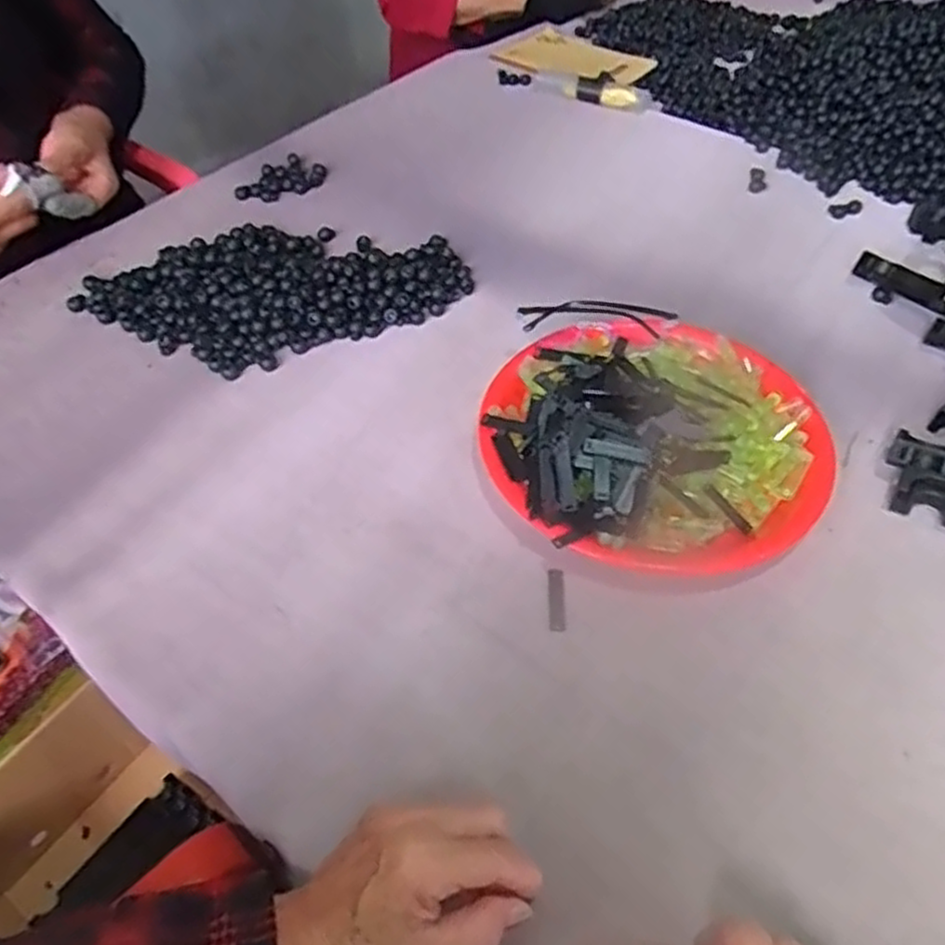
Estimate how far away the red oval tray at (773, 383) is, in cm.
56.6
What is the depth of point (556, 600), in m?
0.501
